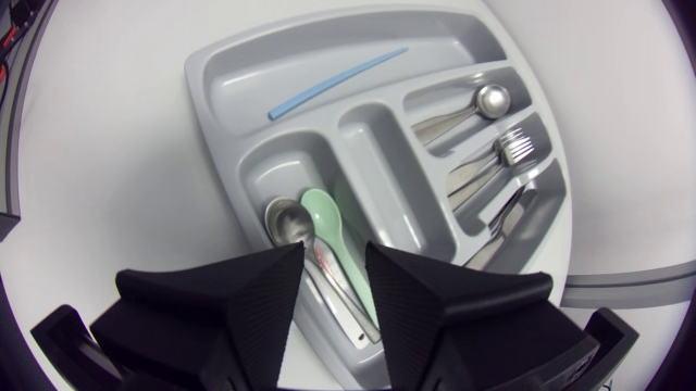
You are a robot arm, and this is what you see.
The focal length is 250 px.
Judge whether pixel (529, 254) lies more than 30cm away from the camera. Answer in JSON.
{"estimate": false}

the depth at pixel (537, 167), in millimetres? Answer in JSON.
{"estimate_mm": 217}

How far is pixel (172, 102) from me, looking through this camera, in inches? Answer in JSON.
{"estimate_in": 6.1}

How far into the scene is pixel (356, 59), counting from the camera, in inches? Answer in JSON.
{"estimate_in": 8.5}

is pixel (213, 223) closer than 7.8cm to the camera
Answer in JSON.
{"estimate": false}

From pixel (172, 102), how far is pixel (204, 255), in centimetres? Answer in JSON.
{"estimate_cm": 12.0}

